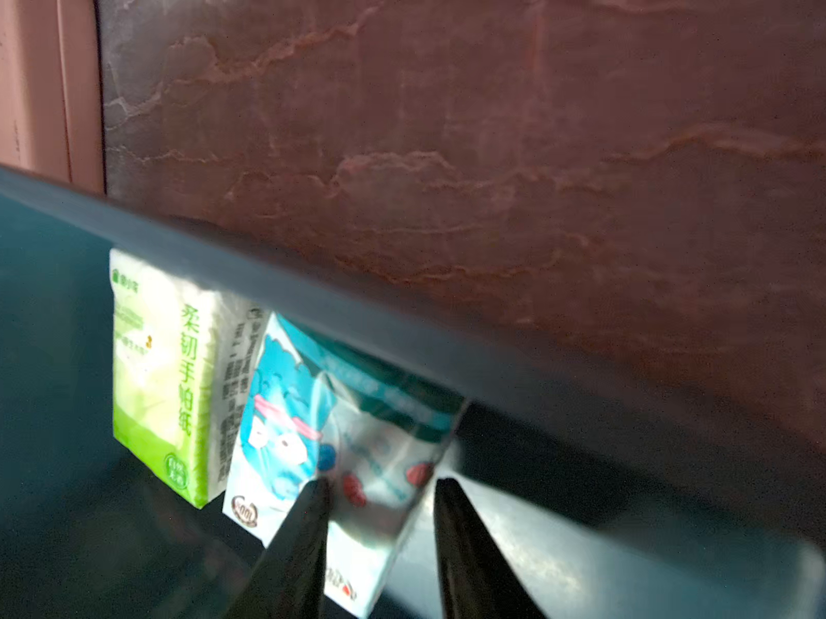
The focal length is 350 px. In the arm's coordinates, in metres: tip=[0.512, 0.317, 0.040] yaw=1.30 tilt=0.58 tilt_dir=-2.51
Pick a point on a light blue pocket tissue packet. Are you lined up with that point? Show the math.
Light blue pocket tissue packet: at (297, 429)
Going straight down, the gripper lands at: (379, 500)
Gap right in the image ≈ -0.017 m
Gap up in the image ≈ 0.020 m
Image right, in the arm's axes = (cos(yaw), sin(yaw)) = (cos(1.30), sin(1.30)) = (0.267, 0.964)
Image up, in the arm's axes = (-sin(yaw), cos(yaw)) = (-0.964, 0.267)
Move = gap right × image right + gap up × image up = -0.017 × (0.267, 0.964) + 0.020 × (-0.964, 0.267) = (-0.024, -0.011) m
Goal = tip + move = (0.512, 0.317) + (-0.024, -0.011) = (0.488, 0.306) m
Distance to move = √((-0.024)² + (-0.011)²) = 0.026 m
Lined up (within 0.02 m)? 0.026 ≥ 0.02, so no
